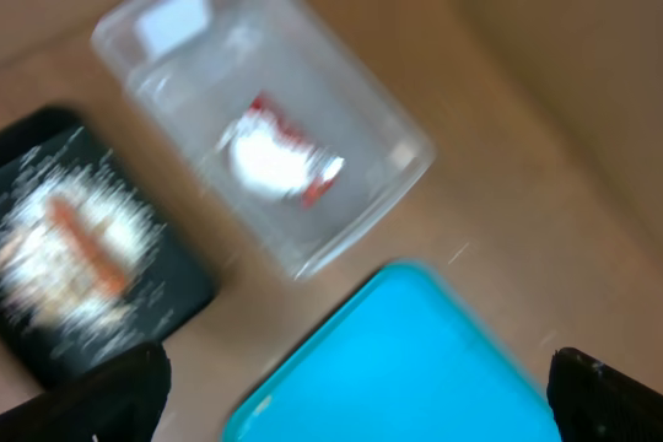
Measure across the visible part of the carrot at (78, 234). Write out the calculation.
Physical size ≈ 12.6 cm
Endpoints: (51, 199), (122, 291)
Size in pixels = sqrt((122 - 51)^2 + (291 - 199)^2) = 116 px
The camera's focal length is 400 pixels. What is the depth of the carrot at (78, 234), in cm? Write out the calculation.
Distance = focal length * physical size / size in pixels = 400 * 12.6 / 116 = 43.4 cm
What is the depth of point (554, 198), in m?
0.567
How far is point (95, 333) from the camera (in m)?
0.409
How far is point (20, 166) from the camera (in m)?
0.424
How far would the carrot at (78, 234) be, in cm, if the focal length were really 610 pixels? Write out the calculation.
Distance = focal length * physical size / size in pixels = 610 * 12.6 / 116 = 66.3 cm
